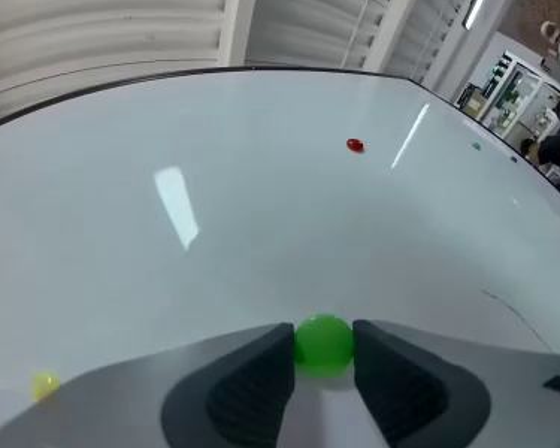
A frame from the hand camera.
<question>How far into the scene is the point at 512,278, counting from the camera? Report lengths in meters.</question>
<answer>0.155 m from the camera.</answer>
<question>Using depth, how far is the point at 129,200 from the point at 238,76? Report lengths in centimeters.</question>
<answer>Approximately 29.1 cm.</answer>
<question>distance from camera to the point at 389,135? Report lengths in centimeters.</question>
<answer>The camera is 29.1 cm from the point at 389,135.</answer>
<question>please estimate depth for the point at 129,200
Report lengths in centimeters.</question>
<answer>About 16.8 cm.</answer>
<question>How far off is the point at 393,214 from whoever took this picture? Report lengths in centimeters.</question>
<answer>Close to 19.0 cm.</answer>
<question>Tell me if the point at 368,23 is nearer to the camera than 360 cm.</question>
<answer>yes</answer>
